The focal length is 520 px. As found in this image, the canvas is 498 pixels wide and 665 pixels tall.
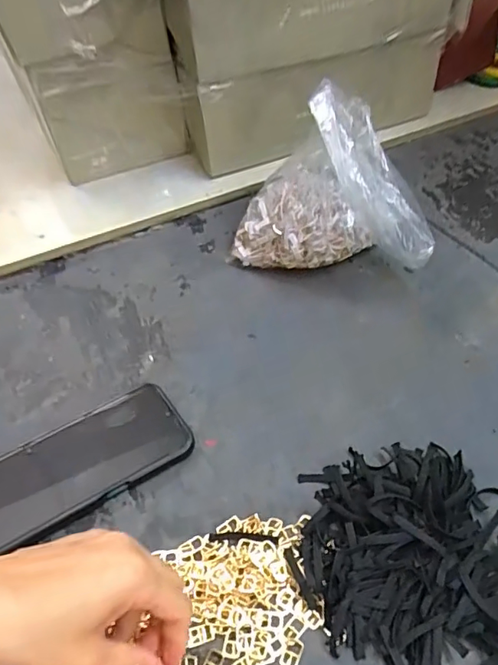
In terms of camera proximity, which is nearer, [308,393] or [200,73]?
[308,393]

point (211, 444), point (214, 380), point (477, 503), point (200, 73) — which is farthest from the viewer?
point (200, 73)

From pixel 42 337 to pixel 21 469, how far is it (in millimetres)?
137

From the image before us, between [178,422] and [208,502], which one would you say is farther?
[178,422]

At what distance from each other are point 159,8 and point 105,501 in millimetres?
433

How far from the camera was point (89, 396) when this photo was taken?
1.506ft

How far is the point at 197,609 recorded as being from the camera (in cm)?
32.3

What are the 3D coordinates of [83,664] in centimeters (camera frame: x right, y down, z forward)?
(-8.1, 16.1, 23.9)

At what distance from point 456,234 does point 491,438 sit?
258mm

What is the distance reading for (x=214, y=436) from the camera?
0.413 m

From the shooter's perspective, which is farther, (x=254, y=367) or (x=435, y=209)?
(x=435, y=209)

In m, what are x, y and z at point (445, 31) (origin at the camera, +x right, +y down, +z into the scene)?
(0.223, -0.328, 0.633)

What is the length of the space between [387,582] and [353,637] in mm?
42

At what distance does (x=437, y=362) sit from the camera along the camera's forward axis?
452mm

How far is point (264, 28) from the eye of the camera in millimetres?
547

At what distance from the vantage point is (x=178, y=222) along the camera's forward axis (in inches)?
23.88

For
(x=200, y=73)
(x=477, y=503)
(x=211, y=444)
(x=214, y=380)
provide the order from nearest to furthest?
1. (x=477, y=503)
2. (x=211, y=444)
3. (x=214, y=380)
4. (x=200, y=73)

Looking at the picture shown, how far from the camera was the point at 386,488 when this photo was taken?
348 mm

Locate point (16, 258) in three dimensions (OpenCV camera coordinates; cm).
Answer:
(-23.2, -6.8, 57.4)

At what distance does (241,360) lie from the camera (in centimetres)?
46.4

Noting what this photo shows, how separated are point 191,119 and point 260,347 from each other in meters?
0.269

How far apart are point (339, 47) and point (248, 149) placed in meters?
0.137

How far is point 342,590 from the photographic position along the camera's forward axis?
0.308 metres
